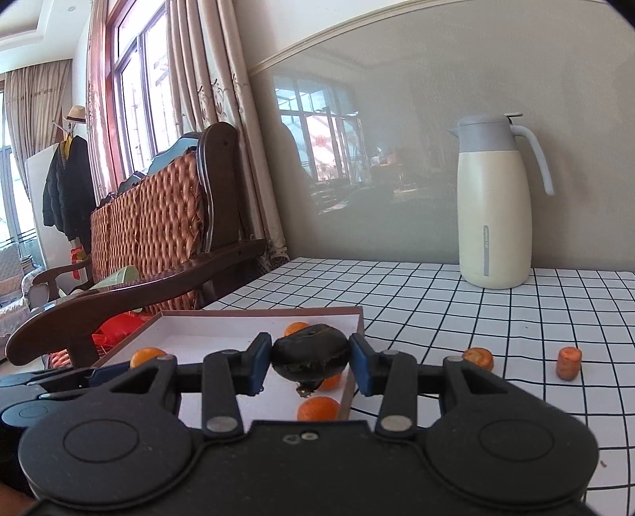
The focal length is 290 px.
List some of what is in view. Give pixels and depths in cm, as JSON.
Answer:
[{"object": "cream thermos jug", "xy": [496, 203], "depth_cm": 36.4}, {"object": "checked tablecloth", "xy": [457, 310], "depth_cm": 38.1}]

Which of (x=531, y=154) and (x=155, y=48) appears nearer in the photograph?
(x=531, y=154)

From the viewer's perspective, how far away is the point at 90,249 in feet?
6.025

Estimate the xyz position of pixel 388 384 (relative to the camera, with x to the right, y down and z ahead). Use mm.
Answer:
(21, 31, 75)

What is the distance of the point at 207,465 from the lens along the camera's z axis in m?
0.043

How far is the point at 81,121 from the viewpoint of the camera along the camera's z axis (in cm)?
159.1

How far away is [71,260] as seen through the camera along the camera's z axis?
1888 millimetres

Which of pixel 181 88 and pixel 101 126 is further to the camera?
pixel 101 126

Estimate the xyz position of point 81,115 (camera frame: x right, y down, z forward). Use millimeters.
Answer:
(-1810, -1212, 1562)

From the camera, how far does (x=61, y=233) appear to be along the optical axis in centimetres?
181.6

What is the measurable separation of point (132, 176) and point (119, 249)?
0.344m

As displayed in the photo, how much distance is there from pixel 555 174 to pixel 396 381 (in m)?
0.553

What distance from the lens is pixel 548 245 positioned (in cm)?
42.4

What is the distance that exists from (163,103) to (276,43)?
947 mm

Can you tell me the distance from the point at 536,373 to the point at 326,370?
0.827 feet

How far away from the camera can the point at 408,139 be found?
1.764ft

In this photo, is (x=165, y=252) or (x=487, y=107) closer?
(x=487, y=107)

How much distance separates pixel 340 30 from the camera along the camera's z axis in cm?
51.2
